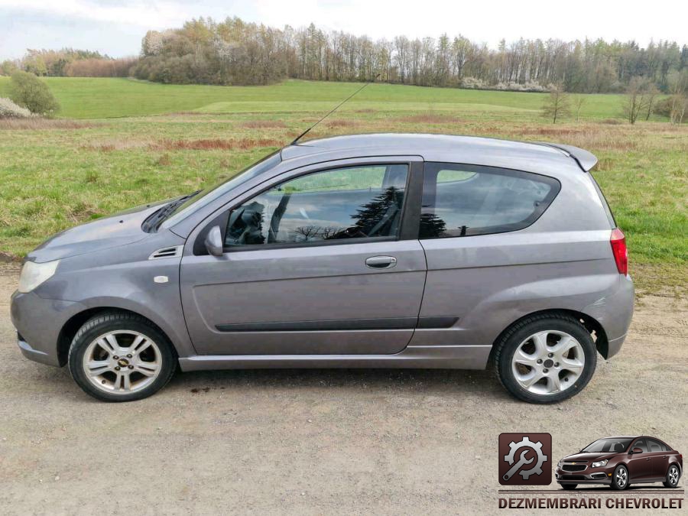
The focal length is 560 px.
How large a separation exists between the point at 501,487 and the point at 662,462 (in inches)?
35.8

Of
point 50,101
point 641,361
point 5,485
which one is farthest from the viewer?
point 50,101

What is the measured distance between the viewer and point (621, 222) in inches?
348

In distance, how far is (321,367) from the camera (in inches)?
155

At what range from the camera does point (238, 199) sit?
3715mm

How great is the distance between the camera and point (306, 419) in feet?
12.0

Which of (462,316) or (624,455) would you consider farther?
(462,316)

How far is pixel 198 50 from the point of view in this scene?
7550 cm

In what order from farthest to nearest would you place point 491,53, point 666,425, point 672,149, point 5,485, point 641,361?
point 491,53, point 672,149, point 641,361, point 666,425, point 5,485

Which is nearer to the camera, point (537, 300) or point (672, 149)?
point (537, 300)

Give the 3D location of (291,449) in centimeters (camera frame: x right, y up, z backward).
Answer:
(-31, -114, -332)

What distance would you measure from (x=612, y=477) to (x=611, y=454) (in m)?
0.14

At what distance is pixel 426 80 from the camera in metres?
52.9

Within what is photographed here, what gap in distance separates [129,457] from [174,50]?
8202 centimetres

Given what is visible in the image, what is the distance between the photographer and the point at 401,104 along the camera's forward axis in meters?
47.5

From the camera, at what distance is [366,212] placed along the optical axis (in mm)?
3717

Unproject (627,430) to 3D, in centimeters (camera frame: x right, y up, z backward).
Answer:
(180, -109, -355)

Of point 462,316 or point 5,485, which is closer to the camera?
point 5,485

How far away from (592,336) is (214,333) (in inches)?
107

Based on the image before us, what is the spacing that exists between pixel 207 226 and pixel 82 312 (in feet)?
3.40

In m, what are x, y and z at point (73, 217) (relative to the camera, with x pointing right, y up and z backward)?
(-4.64, 0.70, -9.59)

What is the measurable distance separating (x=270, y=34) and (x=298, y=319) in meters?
73.1

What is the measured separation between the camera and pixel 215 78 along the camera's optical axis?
70125mm
